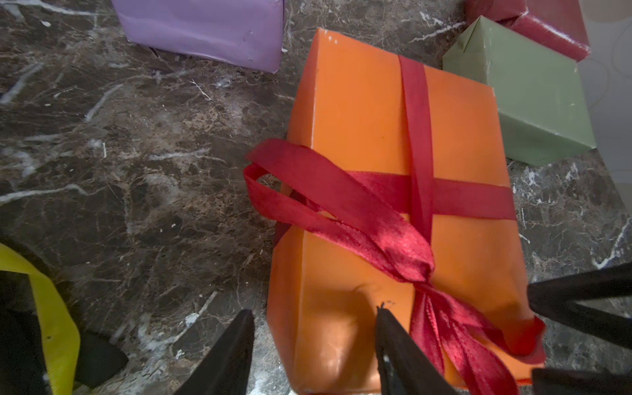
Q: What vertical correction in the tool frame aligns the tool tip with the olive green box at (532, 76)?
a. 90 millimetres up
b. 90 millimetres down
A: a.
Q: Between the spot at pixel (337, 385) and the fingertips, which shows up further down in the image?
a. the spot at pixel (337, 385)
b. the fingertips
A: a.
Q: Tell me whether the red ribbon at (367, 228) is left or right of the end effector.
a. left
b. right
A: b.
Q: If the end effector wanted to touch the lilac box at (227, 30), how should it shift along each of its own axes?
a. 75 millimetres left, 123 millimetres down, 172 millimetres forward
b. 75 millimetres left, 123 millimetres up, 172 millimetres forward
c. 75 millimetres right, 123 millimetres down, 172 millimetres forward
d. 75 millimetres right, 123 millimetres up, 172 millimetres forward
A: b.
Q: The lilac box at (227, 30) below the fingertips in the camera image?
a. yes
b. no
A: b.
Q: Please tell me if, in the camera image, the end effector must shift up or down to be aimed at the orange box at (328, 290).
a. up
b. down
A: a.
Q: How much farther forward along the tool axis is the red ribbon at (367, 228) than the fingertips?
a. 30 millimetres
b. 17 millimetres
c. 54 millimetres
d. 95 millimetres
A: b.
